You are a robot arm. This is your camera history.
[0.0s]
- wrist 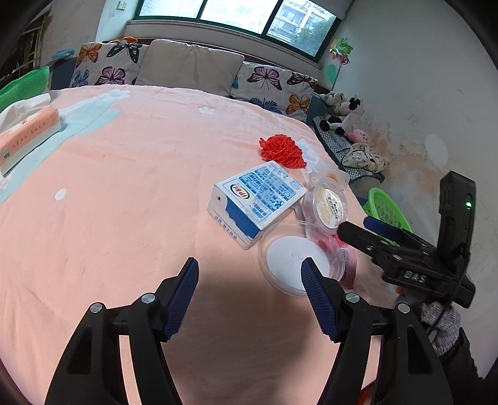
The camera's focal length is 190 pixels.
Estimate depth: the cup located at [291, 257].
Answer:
21.0 cm
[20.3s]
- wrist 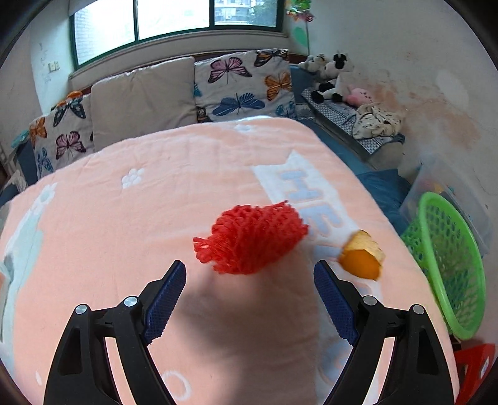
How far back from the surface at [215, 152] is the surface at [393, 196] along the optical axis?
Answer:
37.3 cm
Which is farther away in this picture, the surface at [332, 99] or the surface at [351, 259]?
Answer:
The surface at [332, 99]
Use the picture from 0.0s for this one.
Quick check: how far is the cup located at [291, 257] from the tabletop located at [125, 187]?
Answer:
21.1 cm
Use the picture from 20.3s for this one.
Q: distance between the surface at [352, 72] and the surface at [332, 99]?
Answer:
25.0 cm
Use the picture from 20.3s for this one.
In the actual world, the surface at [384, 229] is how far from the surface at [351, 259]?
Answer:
9.2 cm
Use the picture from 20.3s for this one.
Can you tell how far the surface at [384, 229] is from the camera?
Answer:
19.7 cm
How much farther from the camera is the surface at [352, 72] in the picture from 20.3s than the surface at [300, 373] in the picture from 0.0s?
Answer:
66.6 cm
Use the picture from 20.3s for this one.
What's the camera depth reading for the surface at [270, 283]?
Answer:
16.1 cm
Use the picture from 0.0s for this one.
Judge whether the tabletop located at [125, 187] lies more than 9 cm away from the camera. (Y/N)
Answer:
Y
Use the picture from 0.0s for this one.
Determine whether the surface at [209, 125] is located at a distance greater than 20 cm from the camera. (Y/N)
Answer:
Y
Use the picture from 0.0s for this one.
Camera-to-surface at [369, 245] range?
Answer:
13.5 cm
